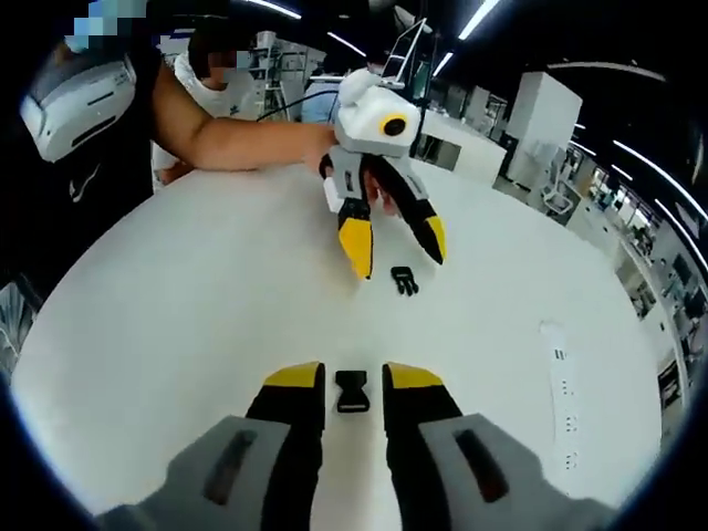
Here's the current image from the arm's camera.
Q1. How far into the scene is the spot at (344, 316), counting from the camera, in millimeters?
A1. 179 millimeters.

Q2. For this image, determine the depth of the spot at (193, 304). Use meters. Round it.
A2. 0.16 meters.

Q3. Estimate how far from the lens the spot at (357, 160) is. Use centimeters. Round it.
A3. 23 centimeters.

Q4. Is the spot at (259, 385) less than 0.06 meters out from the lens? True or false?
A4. False.

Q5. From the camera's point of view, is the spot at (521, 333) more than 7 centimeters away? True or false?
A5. True.

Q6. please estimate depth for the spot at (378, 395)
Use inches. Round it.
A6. 5 inches.

